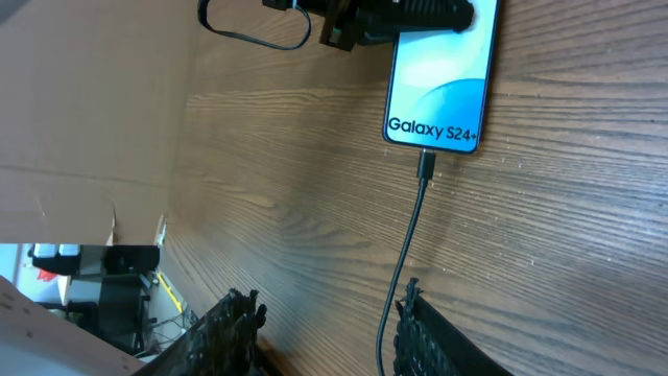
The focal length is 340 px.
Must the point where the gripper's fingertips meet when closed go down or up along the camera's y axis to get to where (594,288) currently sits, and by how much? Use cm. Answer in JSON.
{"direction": "down", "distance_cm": 3.0}

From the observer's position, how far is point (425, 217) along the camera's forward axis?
0.306 meters

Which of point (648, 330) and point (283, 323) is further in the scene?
point (283, 323)

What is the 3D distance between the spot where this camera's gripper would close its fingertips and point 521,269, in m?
0.204

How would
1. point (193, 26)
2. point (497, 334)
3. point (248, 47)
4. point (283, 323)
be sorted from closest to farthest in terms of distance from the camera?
point (497, 334), point (283, 323), point (248, 47), point (193, 26)

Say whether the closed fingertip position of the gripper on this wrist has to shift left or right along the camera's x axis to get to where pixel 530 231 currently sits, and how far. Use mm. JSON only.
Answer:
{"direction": "right", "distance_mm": 143}

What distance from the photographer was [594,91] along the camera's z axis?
0.729 feet

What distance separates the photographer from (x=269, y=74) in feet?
1.764

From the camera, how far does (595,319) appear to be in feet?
0.687

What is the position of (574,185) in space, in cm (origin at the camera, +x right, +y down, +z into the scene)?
(16.3, -0.1, 22.5)

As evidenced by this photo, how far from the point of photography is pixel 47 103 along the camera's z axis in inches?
25.17

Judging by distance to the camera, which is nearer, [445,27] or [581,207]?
[581,207]

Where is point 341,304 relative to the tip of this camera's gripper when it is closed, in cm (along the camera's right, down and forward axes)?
(1.2, 9.4, 27.4)

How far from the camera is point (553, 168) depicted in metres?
0.235

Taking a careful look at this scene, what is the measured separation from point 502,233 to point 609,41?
0.476 ft

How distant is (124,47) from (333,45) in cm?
64.4

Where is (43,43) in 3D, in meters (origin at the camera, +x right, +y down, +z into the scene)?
(-0.531, -0.264, 0.620)

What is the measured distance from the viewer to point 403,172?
32.8 centimetres

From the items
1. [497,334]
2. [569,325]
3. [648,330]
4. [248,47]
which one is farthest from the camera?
[248,47]

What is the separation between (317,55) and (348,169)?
172 mm

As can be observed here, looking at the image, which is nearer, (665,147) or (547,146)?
(665,147)

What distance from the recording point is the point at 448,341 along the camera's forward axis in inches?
2.57

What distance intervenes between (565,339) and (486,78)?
0.189 metres

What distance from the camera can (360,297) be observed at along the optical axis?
351 mm

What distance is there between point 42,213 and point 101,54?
33.9 cm

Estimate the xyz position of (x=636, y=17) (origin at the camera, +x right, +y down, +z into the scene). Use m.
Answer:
(0.191, -0.106, 0.211)

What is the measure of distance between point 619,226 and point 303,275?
314 mm
